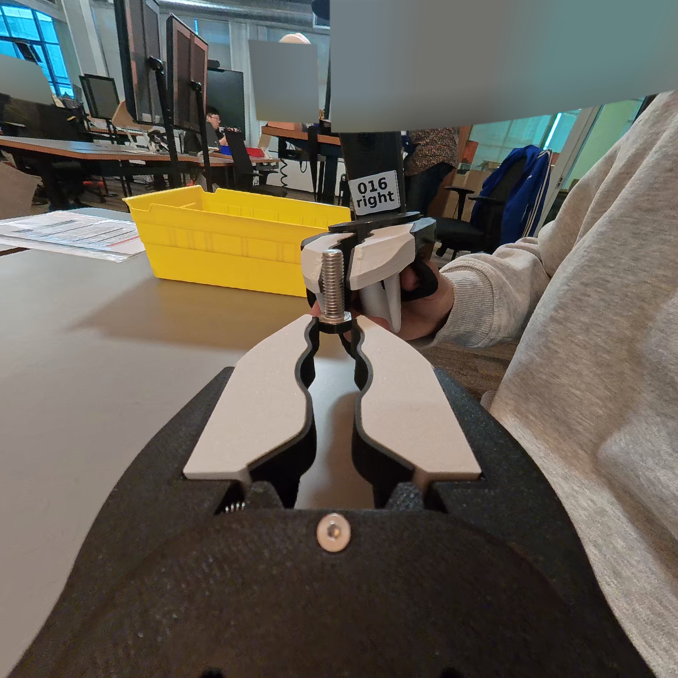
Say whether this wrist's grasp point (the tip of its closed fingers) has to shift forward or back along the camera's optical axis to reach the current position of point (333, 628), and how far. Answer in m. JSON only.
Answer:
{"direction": "back", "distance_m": 0.104}

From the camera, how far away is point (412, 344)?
29.6 centimetres

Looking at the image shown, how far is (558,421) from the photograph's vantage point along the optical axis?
0.186 m

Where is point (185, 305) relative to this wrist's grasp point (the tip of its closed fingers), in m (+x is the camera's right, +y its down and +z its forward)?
(-0.193, -0.033, 0.216)

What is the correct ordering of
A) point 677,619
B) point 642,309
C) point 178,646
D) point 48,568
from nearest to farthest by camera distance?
point 178,646 < point 677,619 < point 48,568 < point 642,309

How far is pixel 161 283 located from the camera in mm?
402

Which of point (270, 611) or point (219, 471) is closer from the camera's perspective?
point (270, 611)

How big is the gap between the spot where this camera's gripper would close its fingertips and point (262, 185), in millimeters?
4635

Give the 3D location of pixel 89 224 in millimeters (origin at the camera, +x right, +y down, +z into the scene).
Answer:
(-509, -233, 579)

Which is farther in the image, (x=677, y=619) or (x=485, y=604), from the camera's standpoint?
(x=677, y=619)

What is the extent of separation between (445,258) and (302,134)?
2.384 metres

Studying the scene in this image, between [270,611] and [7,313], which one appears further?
[7,313]

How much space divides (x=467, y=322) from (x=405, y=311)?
7.4cm

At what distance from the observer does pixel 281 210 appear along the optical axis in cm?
52.5

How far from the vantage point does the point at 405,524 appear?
5.1cm

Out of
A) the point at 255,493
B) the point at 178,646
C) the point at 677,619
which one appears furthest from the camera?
the point at 677,619

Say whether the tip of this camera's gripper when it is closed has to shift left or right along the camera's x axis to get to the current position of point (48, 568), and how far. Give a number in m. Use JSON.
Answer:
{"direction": "left", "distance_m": 0.138}

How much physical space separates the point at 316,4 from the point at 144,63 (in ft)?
8.016

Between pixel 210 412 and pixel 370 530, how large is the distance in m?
0.051

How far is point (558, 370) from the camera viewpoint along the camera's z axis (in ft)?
0.644

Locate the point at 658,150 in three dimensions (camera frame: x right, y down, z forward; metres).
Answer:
(0.196, -0.115, 0.174)

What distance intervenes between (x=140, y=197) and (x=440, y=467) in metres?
0.455

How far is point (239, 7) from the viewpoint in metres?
4.564

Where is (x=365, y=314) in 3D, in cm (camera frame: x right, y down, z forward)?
(2.1, -1.9, 22.4)

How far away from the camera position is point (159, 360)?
0.269 meters

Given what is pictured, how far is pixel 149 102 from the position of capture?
2.947 ft

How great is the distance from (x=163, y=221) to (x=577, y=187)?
46.0 cm
